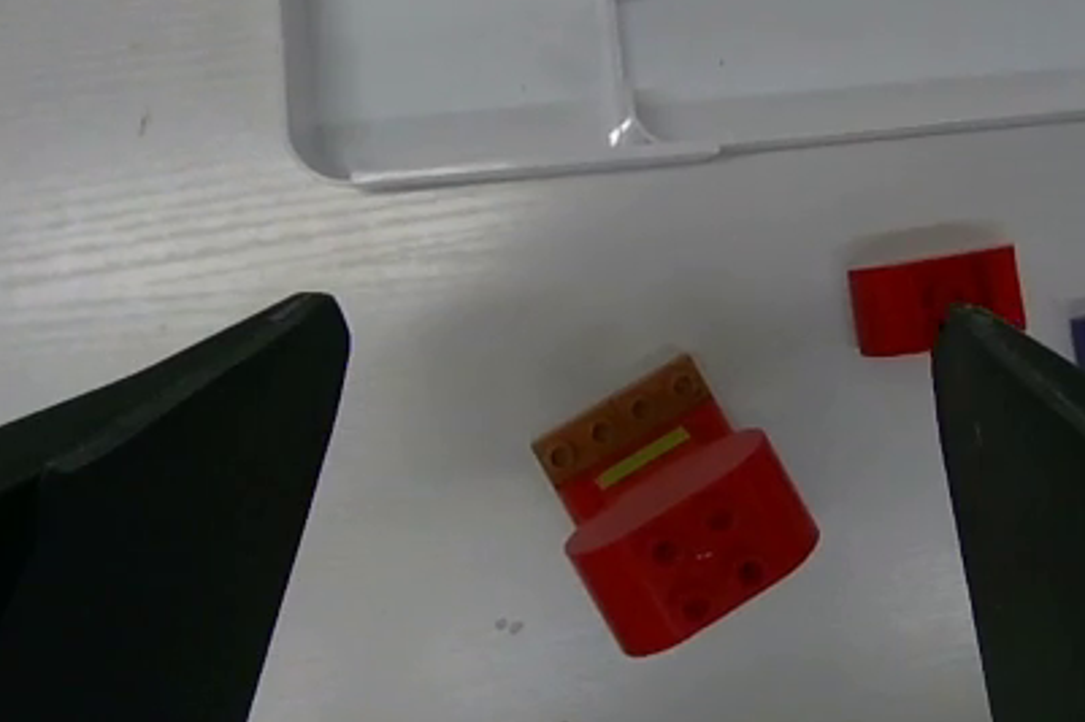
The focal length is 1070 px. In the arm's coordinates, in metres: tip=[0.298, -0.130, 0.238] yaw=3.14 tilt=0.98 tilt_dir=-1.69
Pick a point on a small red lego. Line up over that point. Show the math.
Small red lego: pixel (688, 512)
Where the gripper would land: (543, 307)
Error right in the image ≈ 0.032 m
Error up in the image ≈ -0.051 m
Image right, in the arm's axes = (cos(yaw), sin(yaw)) = (cos(3.14), sin(3.14)) = (-1.000, 0.002)
Image up, in the arm's axes = (-sin(yaw), cos(yaw)) = (-0.002, -1.000)
Move = error right × image right + error up × image up = 0.032 × (-1.000, 0.002) + (-0.051) × (-0.002, -1.000) = (-0.032, 0.051) m
Goal = tip + move = (0.298, -0.130) + (-0.032, 0.051) = (0.266, -0.079) m
Distance to move = √((-0.032)² + 0.051²) = 0.060 m
Lined up to begin with (within 0.02 m)? 0.060 ≥ 0.02, so no
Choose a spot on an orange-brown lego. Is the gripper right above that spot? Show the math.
Orange-brown lego: pixel (593, 439)
Where the gripper would land: (543, 307)
Error right in the image ≈ 0.017 m
Error up in the image ≈ -0.044 m
Image right, in the arm's axes = (cos(yaw), sin(yaw)) = (cos(3.14), sin(3.14)) = (-1.000, 0.002)
Image up, in the arm's axes = (-sin(yaw), cos(yaw)) = (-0.002, -1.000)
Move = error right × image right + error up × image up = 0.017 × (-1.000, 0.002) + (-0.044) × (-0.002, -1.000) = (-0.017, 0.044) m
Goal = tip + move = (0.298, -0.130) + (-0.017, 0.044) = (0.281, -0.086) m
Distance to move = √((-0.017)² + 0.044²) = 0.047 m
Lined up (within 0.02 m)? 0.047 ≥ 0.02, so no
